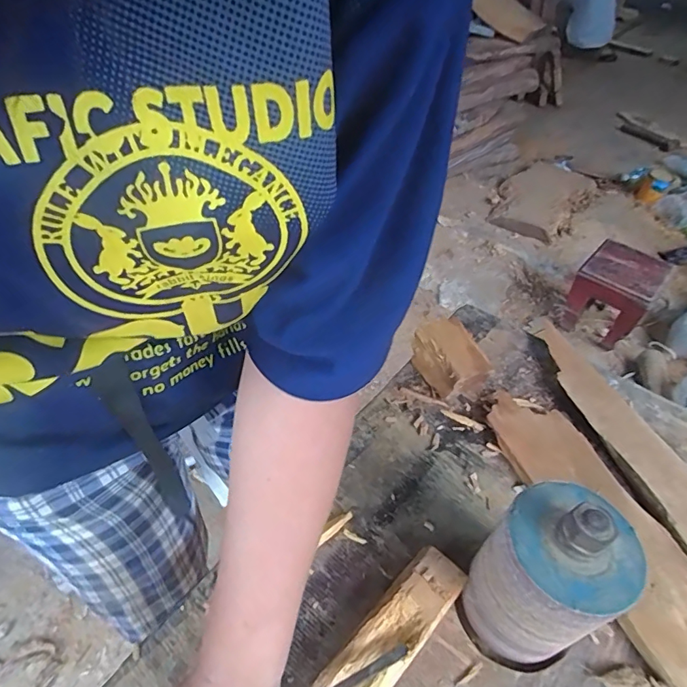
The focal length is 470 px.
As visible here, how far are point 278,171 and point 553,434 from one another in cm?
54.6

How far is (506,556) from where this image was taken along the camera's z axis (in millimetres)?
367

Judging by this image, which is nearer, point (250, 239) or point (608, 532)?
point (250, 239)

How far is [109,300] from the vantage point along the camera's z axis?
0.17 metres

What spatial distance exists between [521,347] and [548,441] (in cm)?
18.7

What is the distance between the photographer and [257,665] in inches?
11.20

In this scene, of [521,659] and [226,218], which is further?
[521,659]

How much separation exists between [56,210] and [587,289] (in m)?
1.76

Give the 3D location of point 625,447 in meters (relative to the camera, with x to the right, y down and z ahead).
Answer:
(0.346, 0.128, 0.578)

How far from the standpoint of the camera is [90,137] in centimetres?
13.0

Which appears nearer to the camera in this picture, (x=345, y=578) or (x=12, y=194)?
(x=12, y=194)

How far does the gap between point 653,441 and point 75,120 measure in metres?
0.68

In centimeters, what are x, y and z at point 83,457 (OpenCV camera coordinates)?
(-19.7, 8.6, 35.6)

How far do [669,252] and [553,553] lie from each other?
2.18 meters

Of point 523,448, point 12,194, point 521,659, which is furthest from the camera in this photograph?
point 523,448

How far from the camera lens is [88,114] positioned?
12.8cm

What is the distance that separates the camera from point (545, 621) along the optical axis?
35.5 cm

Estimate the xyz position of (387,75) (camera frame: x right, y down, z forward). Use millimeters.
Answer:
(14, -84, 147)

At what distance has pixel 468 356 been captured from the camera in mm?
636

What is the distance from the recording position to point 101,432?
34.9 centimetres

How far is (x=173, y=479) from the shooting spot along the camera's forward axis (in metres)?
0.41

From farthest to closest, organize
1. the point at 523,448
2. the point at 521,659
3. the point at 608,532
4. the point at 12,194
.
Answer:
the point at 523,448 > the point at 521,659 > the point at 608,532 > the point at 12,194

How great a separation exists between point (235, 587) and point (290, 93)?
0.911ft
